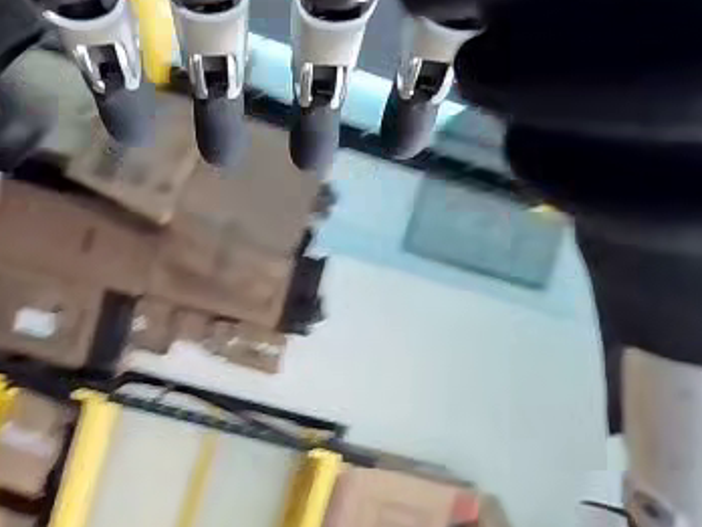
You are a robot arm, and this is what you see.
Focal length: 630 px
How far back is the spot at pixel (x=247, y=356) relative to the spot at pixel (x=55, y=313), as seen by the camera? Round it. -> 0.3m.
Would you say the spot at pixel (x=23, y=315) is behind the spot at pixel (x=267, y=386), depth-wise, from the camera's view? -> Nope.
Can you estimate how far the spot at pixel (x=55, y=313) is from the spot at pixel (x=364, y=503)? Round it. -> 1.2m.
Estimate how far from the lens the spot at pixel (x=307, y=420) is. Round it. -> 2.3m.
In three-dimensional space, how far apart are the spot at pixel (x=247, y=356) and the spot at pixel (x=23, y=315)? Round it. -> 0.7m.
Depth reading at the spot at pixel (x=364, y=503)? Round it. -> 2.1m.
